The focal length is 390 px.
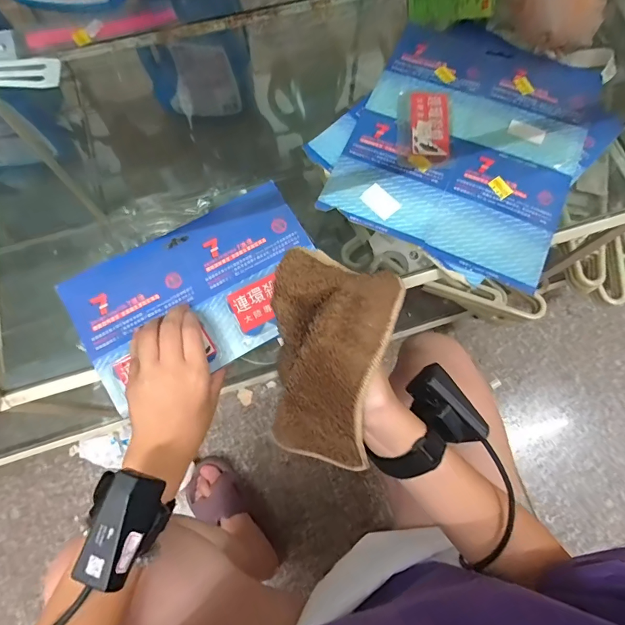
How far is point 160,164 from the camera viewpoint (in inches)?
38.56

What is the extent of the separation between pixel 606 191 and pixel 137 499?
82.5 centimetres

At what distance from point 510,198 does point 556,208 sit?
0.050 meters

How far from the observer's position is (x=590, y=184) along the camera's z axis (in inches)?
27.80

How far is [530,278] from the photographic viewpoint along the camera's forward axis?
0.396 metres

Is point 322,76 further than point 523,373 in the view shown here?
Yes

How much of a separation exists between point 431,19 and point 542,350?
2.195ft

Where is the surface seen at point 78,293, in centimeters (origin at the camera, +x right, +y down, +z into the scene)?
(-22.6, -1.9, 37.9)

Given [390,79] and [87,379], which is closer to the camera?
[87,379]

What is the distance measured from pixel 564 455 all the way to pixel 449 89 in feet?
2.363

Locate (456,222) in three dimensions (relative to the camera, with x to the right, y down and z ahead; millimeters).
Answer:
(149, -94, 405)

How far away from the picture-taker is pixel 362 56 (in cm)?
110.7

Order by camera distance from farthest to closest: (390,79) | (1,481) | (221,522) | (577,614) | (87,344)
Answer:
1. (1,481)
2. (221,522)
3. (390,79)
4. (87,344)
5. (577,614)

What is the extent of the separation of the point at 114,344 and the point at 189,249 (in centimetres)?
11.6

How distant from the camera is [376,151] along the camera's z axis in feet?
1.429

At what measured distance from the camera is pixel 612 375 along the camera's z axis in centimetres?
83.8

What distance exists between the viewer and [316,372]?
313 millimetres

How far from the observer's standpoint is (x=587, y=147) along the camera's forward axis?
43.9cm

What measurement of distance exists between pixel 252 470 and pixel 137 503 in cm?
52.3

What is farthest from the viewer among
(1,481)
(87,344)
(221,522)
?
(1,481)

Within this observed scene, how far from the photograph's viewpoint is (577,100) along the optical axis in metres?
0.444

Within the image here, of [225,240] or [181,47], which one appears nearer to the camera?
[225,240]

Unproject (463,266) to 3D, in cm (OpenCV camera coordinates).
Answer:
(15.3, -4.6, 39.5)
